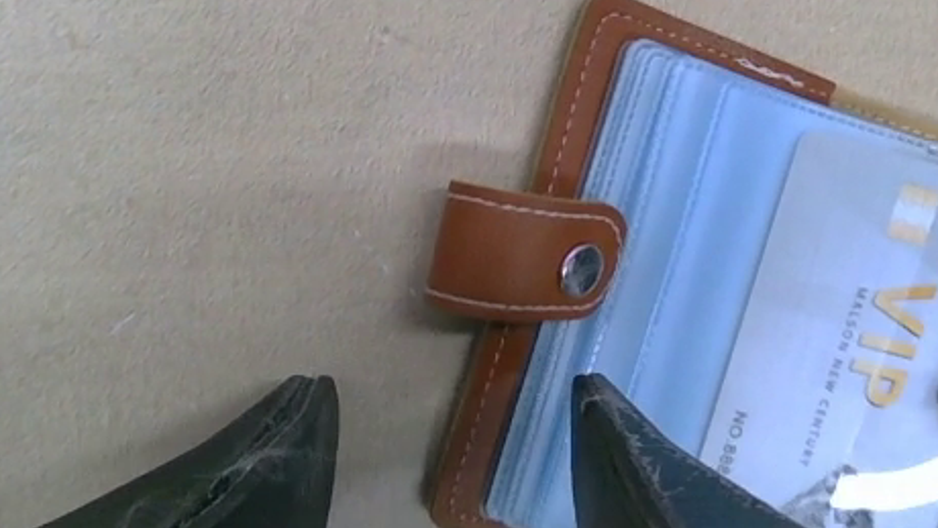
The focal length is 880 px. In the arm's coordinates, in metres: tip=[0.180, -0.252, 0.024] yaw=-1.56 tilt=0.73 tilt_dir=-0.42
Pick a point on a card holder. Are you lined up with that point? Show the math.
Card holder: pixel (684, 115)
Where the gripper would land if it went straight down: (425, 369)
Offset right in the picture: about 0.043 m
Offset up in the picture: about 0.047 m
Picture right, in the arm's axes = (cos(yaw), sin(yaw)) = (cos(-1.56), sin(-1.56)) = (0.011, -1.000)
Picture up, in the arm's axes = (-sin(yaw), cos(yaw)) = (1.000, 0.011)
Move = offset right * picture right + offset up * picture up = 0.043 * (0.011, -1.000) + 0.047 * (1.000, 0.011) = (0.047, -0.042) m
Goal = tip + move = (0.180, -0.252) + (0.047, -0.042) = (0.227, -0.294) m
Length of the move = sqrt(0.047^2 + (-0.042)^2) = 0.063 m
Lined up (within 0.02 m)? 0.063 >= 0.02, so no
